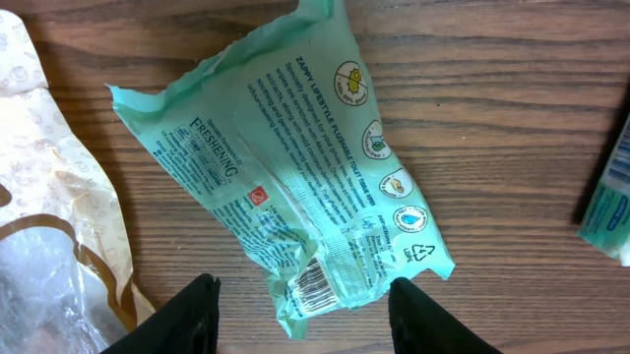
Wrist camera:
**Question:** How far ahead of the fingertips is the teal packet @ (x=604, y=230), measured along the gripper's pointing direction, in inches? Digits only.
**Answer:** 1.3

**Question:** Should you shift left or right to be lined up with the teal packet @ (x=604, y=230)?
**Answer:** right

